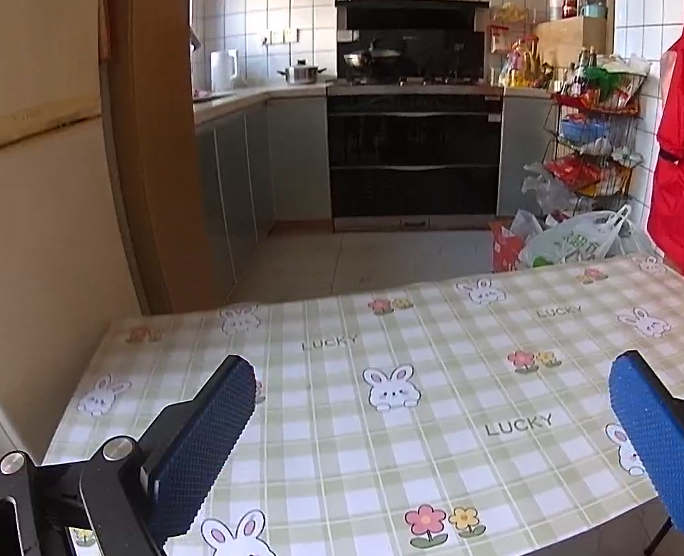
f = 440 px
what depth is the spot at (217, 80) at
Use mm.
2442 mm
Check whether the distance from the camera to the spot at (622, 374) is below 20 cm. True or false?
true
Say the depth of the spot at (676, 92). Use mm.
807 mm
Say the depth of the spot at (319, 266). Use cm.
206.9 cm
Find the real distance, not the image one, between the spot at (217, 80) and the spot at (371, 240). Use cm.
138.0 cm
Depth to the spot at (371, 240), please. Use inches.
91.1 in
